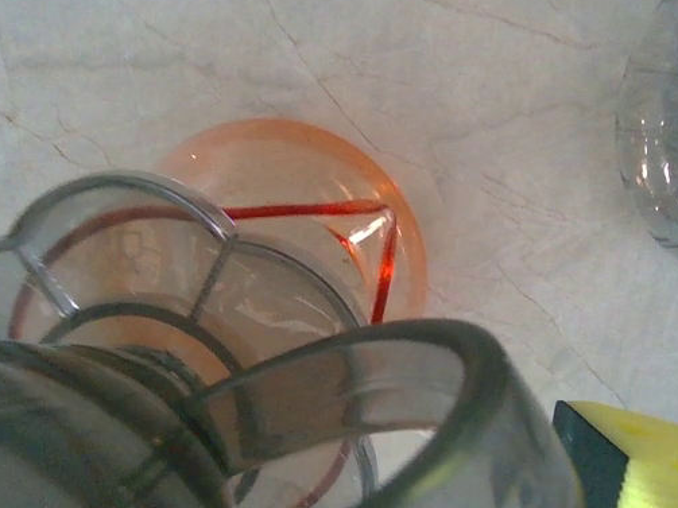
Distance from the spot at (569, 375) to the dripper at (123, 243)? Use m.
0.159
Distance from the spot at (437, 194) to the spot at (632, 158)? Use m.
0.060
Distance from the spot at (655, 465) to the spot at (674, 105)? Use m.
0.106
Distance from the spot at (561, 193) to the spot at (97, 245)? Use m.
0.142
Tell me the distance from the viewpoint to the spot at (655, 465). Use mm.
67
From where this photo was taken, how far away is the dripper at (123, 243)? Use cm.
9.9
